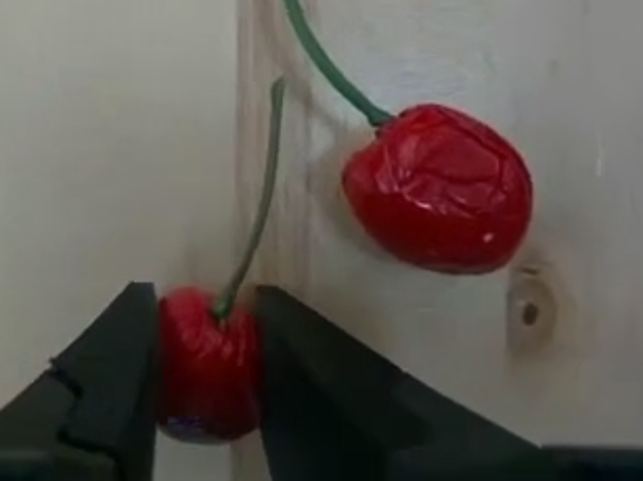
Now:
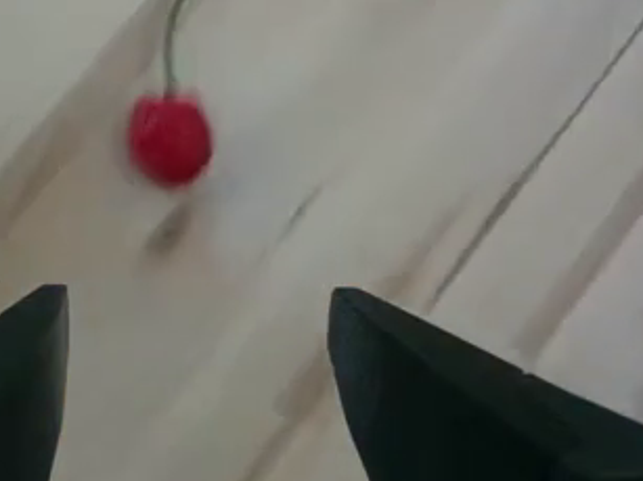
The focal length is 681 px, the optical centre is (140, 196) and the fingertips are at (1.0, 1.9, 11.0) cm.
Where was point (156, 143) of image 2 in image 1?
[420, 210]
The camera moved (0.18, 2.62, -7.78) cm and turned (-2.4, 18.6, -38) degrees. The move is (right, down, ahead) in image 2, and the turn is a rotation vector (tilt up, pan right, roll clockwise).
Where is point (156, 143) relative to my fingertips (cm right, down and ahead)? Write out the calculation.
Same point in image 1: (420, 210)
Lens distortion: small
With the camera's turn undone = (420, 210) rotated by (2.4, -18.6, 38) degrees = (146, 273)
Disparity in y = 273 − 143 = 130 px
Pixels from centre = 273 − 196 = 77 px
Depth = (focal length × move down − pixels from centre × move ahead) ÷ disparity = (681 × 2.62 − 77 × (-7.78)) ÷ 130 = (1784.22 − (-599.06)) ÷ 130 = 2383.28 ÷ 130 = 18.3 cm
Right of the camera = (x − centre x) × depth ÷ focal length = (156 − 140) × 18.3 ÷ 681 = 0.4 cm
Down from the camera = (y − centre y) × depth ÷ focal length = (143 − 196) × 18.3 ÷ 681 = -1.4 cm
Offset = (right, down, depth) − fingertips = (0.4, -1.4, 18.3) − (1.0, 1.9, 11.0) = (-0.6, -3.3, 7.3) cm
Between the fingers? no
